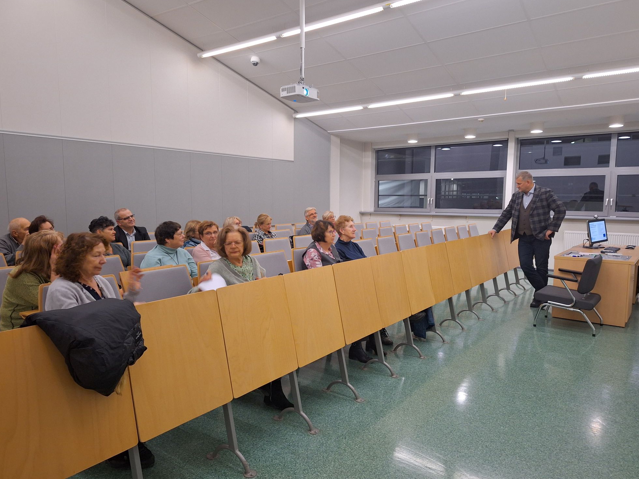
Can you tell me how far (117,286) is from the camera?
2.66m

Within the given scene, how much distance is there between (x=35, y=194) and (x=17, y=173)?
34cm

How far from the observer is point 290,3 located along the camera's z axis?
5485 mm

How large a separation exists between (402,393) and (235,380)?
1.39m

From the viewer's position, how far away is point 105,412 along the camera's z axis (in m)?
1.56

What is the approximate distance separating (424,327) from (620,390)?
1.60 m

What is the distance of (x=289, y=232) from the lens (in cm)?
668

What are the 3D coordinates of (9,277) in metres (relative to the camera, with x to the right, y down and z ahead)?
(-1.92, 0.24, 2.38)

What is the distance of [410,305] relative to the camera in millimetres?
3499

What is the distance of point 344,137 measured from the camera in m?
10.7

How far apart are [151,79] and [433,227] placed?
7372mm

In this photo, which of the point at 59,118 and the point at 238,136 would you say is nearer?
the point at 59,118

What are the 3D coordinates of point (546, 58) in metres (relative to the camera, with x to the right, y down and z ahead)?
(3.37, -2.69, 5.75)

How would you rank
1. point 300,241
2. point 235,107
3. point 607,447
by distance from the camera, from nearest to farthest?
point 607,447, point 300,241, point 235,107

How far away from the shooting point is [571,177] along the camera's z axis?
8659mm

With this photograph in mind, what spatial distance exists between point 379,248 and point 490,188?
20.3ft

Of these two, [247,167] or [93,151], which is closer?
[93,151]

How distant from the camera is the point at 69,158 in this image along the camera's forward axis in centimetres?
558

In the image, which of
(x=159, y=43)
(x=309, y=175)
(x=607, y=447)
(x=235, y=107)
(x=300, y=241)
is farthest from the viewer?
(x=309, y=175)

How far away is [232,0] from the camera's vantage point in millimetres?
5565

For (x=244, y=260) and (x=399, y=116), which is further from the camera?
(x=399, y=116)

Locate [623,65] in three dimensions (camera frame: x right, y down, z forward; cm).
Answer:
(442, -253, 564)

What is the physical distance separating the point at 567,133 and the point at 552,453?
8.25 m
